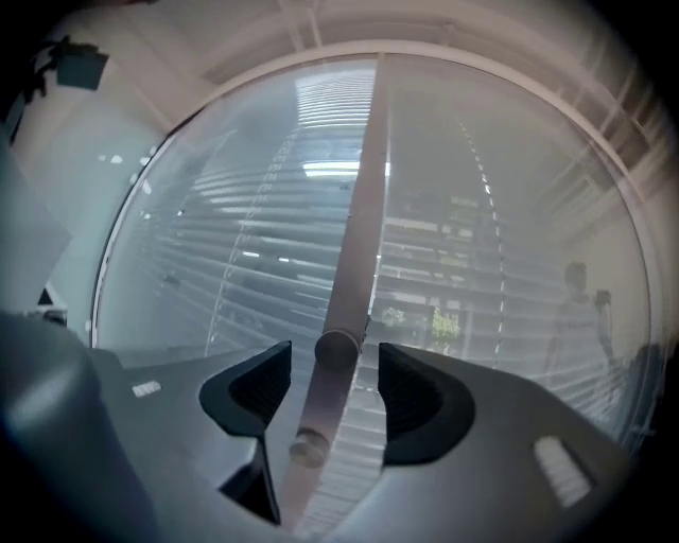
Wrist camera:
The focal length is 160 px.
depth from camera for pixel (268, 155)
=> The depth is 24.9 centimeters.
Give me the direct distance from pixel (268, 155) to pixel (211, 233).
=> Somewhere around 17.4 centimeters.
What is the depth value of pixel (211, 233)?
=> Around 22.3 centimeters.
Are the camera and pixel (291, 413) less than 29 centimeters apart? Write 1 for yes and 0 for no.
=> 1
